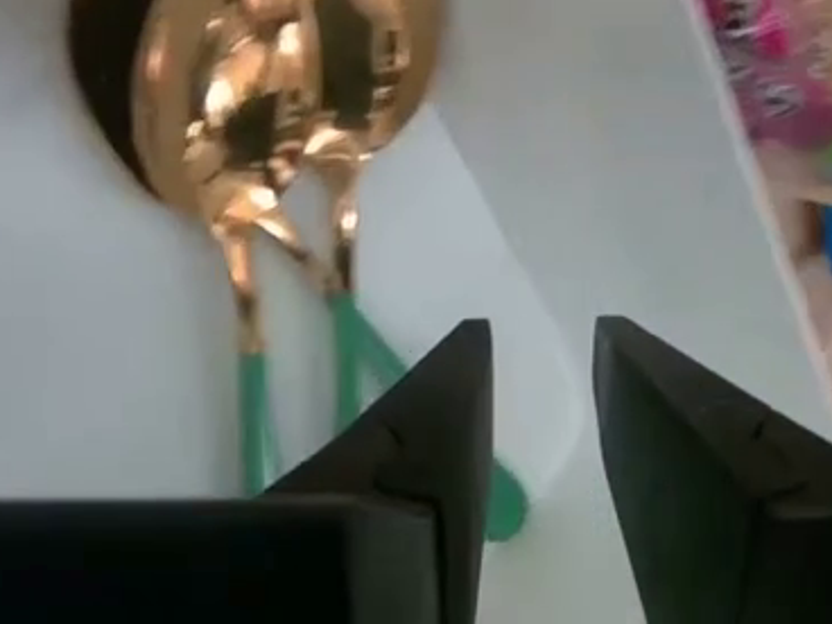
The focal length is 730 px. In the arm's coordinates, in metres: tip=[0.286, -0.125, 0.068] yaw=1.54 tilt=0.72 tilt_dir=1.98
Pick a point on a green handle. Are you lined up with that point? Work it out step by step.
Green handle: pixel (362, 344)
Spot straight below the gripper: (318, 287)
Error right in the picture ≈ 0.012 m
Error up in the picture ≈ -0.016 m
Picture right, in the arm's axes = (cos(yaw), sin(yaw)) = (cos(1.54), sin(1.54)) = (0.031, 1.000)
Picture up, in the arm's axes = (-sin(yaw), cos(yaw)) = (-1.000, 0.031)
Move = error right × picture right + error up × picture up = 0.012 × (0.031, 1.000) + (-0.016) × (-1.000, 0.031) = (0.016, 0.012) m
Target = tip + move = (0.286, -0.125) + (0.016, 0.012) = (0.302, -0.113) m
Distance to move = √(0.016² + 0.012²) = 0.02000 m
Lined up (within 0.02 m)? 0.02000 ≥ 0.02, so no
